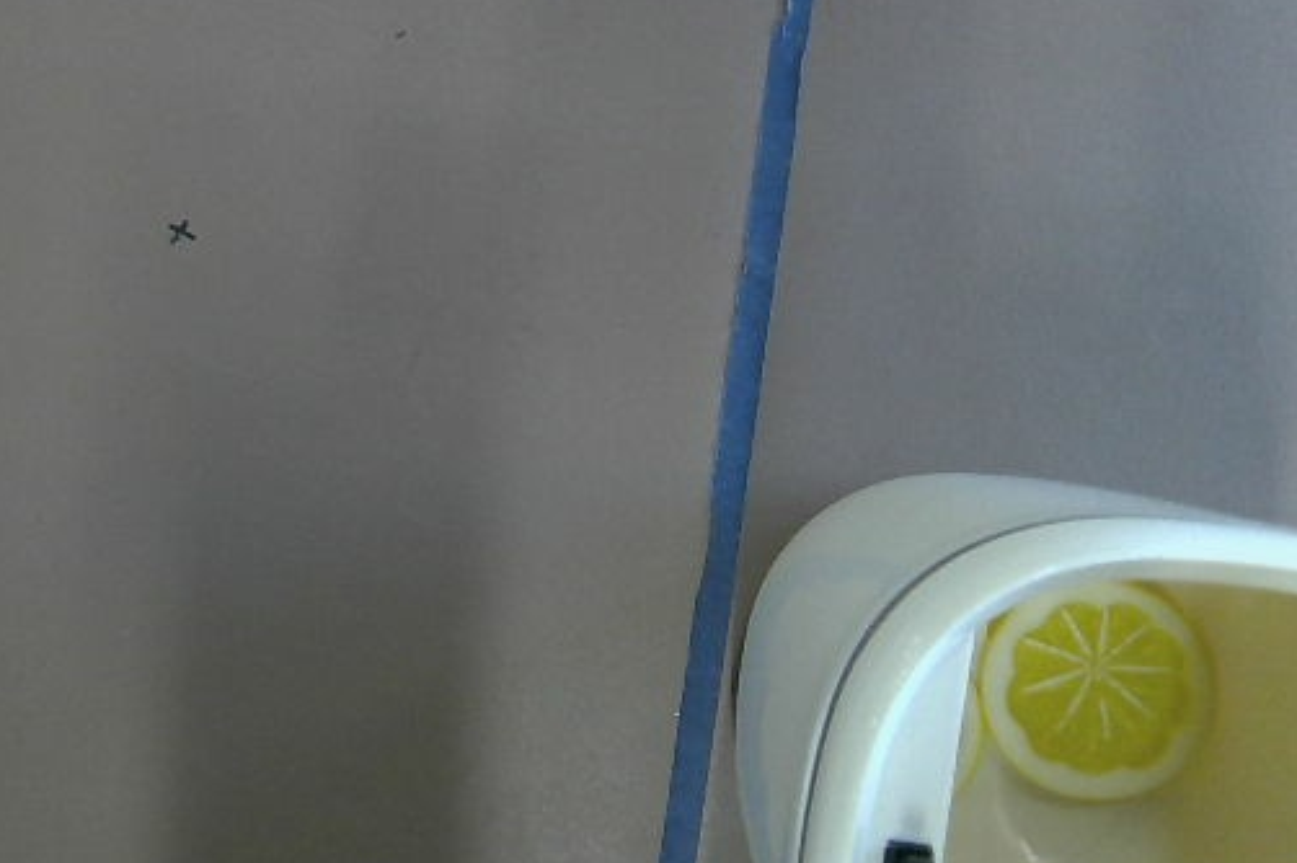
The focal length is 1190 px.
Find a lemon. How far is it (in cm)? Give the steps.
Pixel: (1096, 667)
Opposite edges: (986, 722), (1207, 667)
Size in pixels = sqrt((1207 - 986)**2 + (722 - 667)**2) = 228 px
Actual size ~ 6.0 cm
Distance = focal length * actual size / size in pixels = 1190 * 6.0 / 228 = 31.3 cm
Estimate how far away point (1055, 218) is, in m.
0.333
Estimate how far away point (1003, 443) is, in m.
0.334
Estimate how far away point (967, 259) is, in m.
0.335
